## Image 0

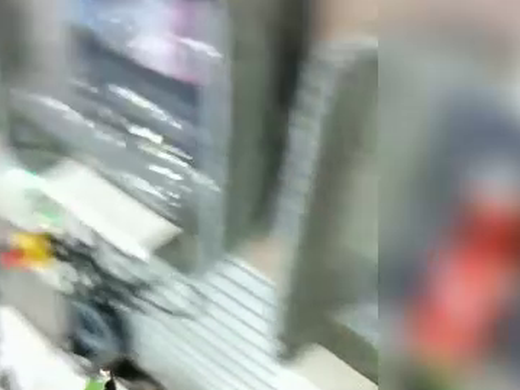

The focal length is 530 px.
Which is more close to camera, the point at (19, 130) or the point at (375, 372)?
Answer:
the point at (375, 372)
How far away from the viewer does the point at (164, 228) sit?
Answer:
38.7 cm
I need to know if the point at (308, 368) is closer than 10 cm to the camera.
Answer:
no
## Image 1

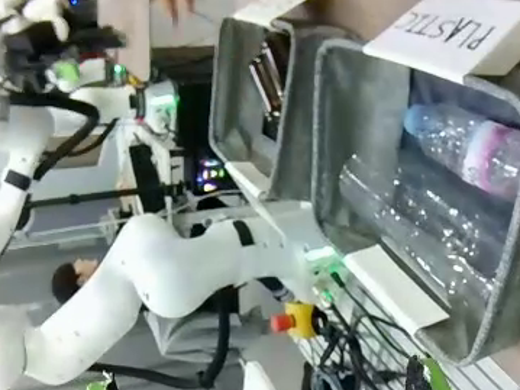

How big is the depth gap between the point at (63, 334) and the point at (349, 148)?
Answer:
24.9 cm
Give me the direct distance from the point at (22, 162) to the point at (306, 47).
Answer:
45.7 cm
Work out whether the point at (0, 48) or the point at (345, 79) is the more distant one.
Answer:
the point at (0, 48)
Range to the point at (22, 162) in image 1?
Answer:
73.9 cm
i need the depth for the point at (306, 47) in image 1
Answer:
55.0 cm
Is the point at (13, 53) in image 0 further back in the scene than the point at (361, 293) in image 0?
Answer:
yes
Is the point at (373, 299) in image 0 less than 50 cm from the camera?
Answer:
yes
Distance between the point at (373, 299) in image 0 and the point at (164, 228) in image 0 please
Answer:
16.1 cm
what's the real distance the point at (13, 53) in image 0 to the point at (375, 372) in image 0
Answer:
39.3 cm
